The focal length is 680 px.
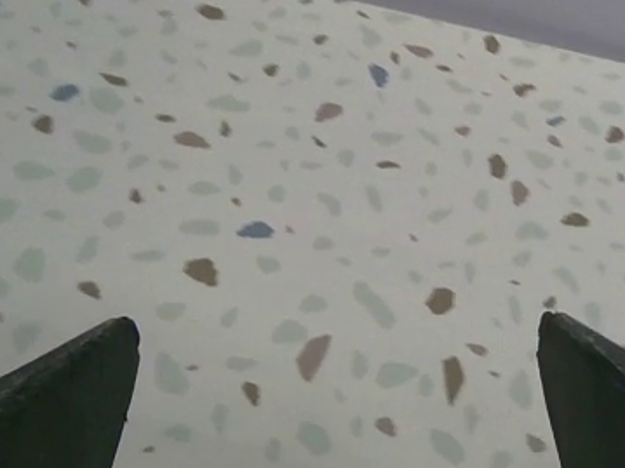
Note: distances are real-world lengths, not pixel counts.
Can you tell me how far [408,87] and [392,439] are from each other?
24.1 cm

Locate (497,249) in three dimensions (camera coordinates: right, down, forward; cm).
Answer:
(11.1, 0.9, 40.0)

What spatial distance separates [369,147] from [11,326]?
224 millimetres

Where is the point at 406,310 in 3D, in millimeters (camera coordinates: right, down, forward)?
(52, 42, 370)

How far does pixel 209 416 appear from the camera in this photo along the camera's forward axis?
0.326m

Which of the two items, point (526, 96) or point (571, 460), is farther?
point (526, 96)

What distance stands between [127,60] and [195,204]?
0.118 metres

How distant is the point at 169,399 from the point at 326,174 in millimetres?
160

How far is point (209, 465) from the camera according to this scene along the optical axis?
314 mm

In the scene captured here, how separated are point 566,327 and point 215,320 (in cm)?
24.6

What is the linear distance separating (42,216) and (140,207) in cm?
4.9

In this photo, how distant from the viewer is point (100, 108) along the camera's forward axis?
0.413 m

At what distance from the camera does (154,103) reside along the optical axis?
42.1cm

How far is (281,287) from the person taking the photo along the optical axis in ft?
1.203

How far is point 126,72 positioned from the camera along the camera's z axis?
43.1 centimetres

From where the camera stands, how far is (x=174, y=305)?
0.353 metres

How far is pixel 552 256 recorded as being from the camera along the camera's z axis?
0.403m

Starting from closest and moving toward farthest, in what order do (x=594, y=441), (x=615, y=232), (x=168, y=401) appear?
(x=594, y=441), (x=168, y=401), (x=615, y=232)

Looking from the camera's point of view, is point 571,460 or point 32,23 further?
point 32,23

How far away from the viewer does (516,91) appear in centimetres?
47.6

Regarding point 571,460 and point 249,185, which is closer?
point 571,460

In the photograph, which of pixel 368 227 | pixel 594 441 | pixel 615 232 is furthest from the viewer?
pixel 615 232

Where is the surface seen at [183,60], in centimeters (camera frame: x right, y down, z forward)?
(-8.2, -11.2, 44.4)
